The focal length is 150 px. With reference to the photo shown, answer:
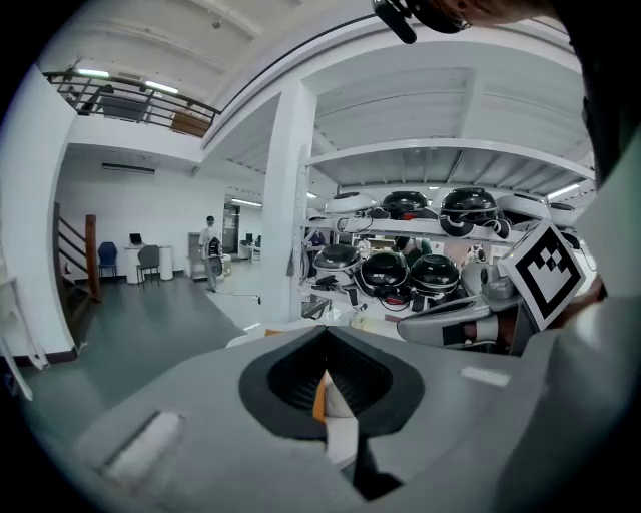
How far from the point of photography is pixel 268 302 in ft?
3.412

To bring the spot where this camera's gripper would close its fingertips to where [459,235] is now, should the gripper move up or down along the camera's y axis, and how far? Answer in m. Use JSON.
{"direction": "up", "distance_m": 0.121}

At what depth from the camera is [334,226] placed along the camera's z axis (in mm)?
788

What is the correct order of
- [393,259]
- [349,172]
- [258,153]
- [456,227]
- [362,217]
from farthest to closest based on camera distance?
[258,153] > [349,172] > [393,259] > [362,217] > [456,227]

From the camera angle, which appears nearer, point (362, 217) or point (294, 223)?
point (362, 217)

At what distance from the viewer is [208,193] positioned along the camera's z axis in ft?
10.470

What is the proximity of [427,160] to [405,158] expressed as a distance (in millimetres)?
136

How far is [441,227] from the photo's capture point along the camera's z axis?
0.548m

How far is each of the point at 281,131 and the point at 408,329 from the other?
129.1 cm

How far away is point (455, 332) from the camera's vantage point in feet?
0.340

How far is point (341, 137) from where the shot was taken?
1.958 metres

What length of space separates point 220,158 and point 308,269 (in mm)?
2855

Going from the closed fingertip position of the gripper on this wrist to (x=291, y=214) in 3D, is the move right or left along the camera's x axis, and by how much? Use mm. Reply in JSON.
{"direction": "left", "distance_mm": 210}

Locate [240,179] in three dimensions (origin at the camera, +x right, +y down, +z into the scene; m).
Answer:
(-2.169, -1.955, 3.533)

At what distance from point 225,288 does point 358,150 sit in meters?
3.661

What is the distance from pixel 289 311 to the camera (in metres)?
1.064

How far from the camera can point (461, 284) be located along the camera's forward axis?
2.200 ft

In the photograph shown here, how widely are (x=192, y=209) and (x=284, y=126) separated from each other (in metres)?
3.477

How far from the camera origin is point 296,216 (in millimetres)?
987

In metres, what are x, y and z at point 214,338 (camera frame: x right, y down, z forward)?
(-1.104, 0.879, 1.245)

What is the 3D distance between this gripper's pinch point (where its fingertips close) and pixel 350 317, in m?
1.214

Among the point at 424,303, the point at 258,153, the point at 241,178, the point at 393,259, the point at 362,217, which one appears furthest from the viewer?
the point at 241,178

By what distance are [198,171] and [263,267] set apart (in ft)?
11.136

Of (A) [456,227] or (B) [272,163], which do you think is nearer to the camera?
(A) [456,227]

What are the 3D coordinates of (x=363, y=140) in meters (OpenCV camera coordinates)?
(0.628, -1.727, 1.975)

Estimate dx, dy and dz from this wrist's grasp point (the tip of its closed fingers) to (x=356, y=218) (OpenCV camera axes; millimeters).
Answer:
(166, -228, 646)
